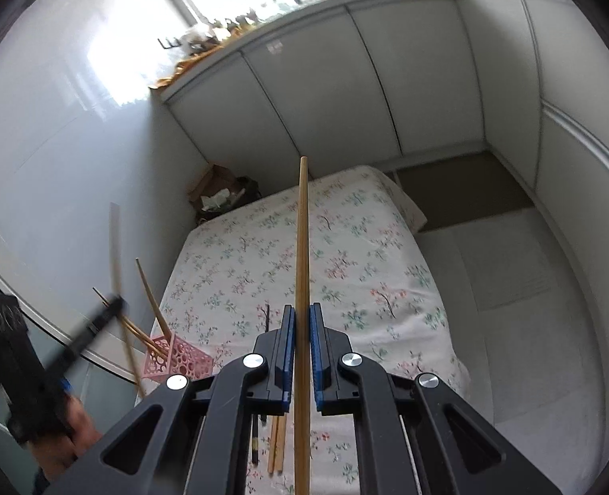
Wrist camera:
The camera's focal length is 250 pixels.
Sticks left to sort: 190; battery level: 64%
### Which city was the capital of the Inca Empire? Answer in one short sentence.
The capital of the Inca Empire was Cusco.

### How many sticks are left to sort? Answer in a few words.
190 sticks

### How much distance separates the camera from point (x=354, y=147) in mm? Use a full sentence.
Looking through the camera, point (x=354, y=147) is about 908 mm away.

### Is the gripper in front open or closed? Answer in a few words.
Closed on a wooden stick

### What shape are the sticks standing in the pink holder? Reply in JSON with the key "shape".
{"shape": "long and thin"}

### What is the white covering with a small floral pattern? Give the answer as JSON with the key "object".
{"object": "tablecloth"}

